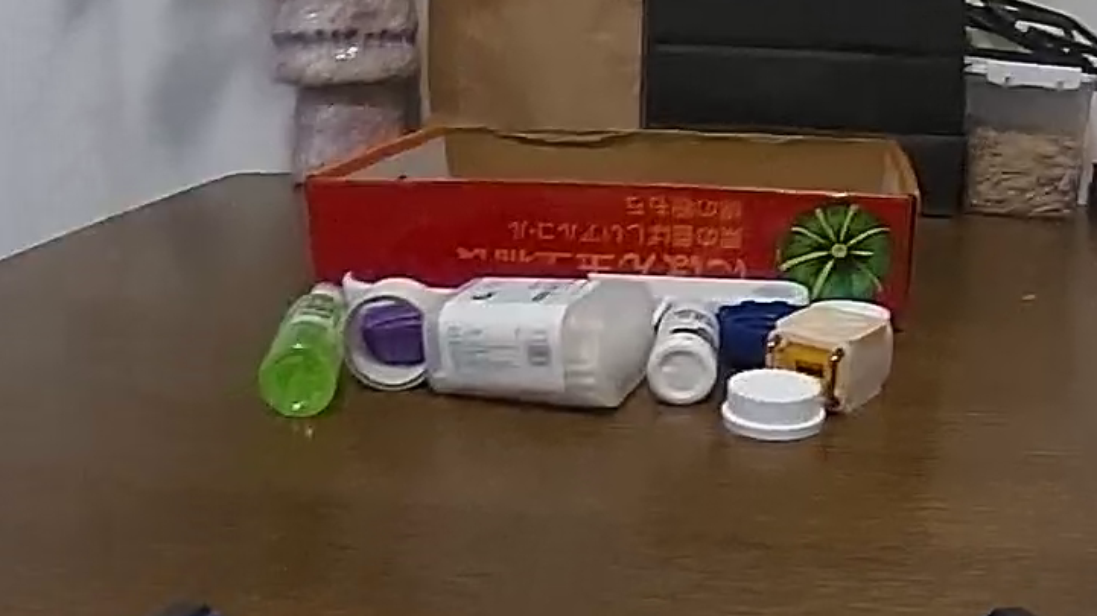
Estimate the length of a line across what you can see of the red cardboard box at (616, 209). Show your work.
Physical span: about 32.4 cm
Opposite edges: (304, 192), (913, 226)
Apparent span = sqrt((913 - 304)^2 + (226 - 192)^2) = 610 px
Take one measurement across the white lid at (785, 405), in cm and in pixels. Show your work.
Physical span: about 4.0 cm
Opposite edges: (723, 405), (823, 405)
Apparent span = 823 - 723 = 100 px
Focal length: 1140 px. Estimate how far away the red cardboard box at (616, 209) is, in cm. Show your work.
Distance from the camera = focal length * physical span / apparent span = 1140 * 32.4 / 610 = 60.6 cm
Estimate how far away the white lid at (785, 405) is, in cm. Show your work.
Distance from the camera = focal length * physical span / apparent span = 1140 * 4.0 / 100 = 45.6 cm
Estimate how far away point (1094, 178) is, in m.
0.901
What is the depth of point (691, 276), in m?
0.582
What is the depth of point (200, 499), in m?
0.390
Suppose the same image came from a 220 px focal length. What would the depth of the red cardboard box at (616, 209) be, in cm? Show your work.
Distance from the camera = focal length * physical span / apparent span = 220 * 32.4 / 610 = 11.7 cm
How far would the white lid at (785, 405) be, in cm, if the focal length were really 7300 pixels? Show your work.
Distance from the camera = focal length * physical span / apparent span = 7300 * 4.0 / 100 = 292.0 cm
